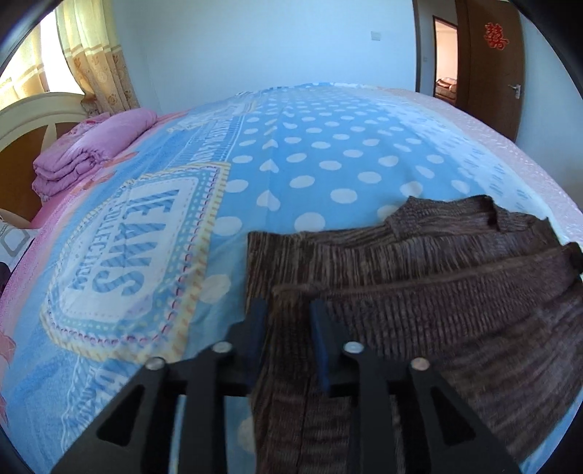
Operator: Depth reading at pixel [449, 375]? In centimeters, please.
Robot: 9.5cm
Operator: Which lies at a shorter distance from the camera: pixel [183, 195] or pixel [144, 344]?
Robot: pixel [144, 344]
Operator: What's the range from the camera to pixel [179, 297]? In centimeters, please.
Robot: 16.5cm
